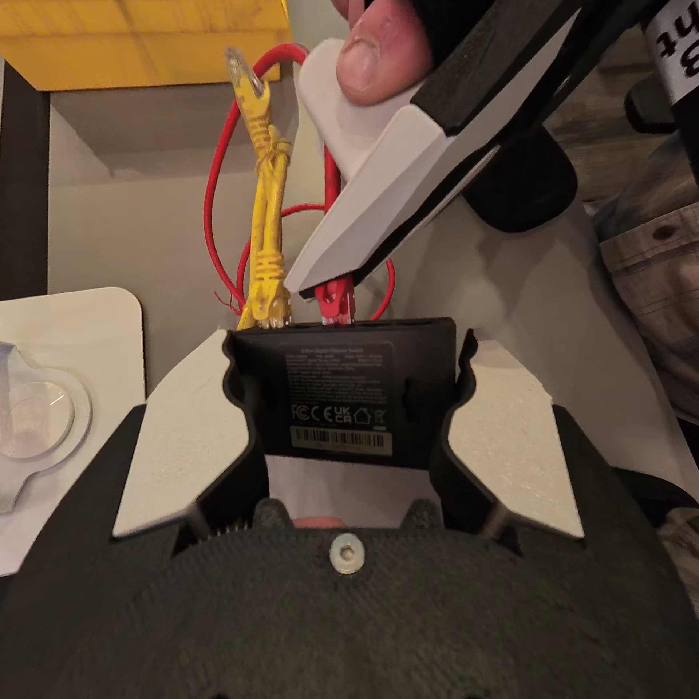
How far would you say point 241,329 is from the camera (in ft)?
0.413

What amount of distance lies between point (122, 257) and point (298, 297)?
0.176 m

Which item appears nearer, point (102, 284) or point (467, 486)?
point (467, 486)

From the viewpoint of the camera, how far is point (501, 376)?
0.093 meters

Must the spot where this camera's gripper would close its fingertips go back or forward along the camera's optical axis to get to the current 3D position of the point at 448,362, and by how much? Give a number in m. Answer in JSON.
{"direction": "back", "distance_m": 0.047}

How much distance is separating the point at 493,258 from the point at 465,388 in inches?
10.90

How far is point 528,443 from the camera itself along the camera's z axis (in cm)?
7.2

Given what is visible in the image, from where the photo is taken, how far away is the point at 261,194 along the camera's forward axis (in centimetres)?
12.4

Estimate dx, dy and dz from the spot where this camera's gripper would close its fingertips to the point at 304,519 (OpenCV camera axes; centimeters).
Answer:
(-3.8, 15.4, 10.6)

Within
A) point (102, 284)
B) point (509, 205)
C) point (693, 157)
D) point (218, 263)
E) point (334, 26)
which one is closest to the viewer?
point (693, 157)

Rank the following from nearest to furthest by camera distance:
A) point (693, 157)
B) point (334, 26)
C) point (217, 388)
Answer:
point (217, 388) < point (693, 157) < point (334, 26)

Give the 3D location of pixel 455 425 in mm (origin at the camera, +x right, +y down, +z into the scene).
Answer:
(28, 20, 77)

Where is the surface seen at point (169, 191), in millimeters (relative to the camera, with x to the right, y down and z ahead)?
(-189, -166, 308)

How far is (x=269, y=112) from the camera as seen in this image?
0.128 meters

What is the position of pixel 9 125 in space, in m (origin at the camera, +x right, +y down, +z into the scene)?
(-0.362, -0.238, 0.312)

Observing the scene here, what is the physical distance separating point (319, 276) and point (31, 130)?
0.442m

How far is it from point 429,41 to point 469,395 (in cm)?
9.9

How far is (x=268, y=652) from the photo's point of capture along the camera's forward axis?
0.129 feet

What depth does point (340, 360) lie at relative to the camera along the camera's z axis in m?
0.105

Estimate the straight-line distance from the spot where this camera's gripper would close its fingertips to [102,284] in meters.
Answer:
0.279

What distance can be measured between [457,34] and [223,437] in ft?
0.398

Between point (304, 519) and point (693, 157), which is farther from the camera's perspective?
point (304, 519)

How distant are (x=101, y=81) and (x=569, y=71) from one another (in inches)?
18.02

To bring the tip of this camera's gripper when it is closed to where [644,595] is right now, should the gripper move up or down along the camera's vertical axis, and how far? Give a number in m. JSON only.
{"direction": "down", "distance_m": 0.050}

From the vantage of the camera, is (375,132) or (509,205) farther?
(509,205)

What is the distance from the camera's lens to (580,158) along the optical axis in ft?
4.293

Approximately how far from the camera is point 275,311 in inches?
4.52
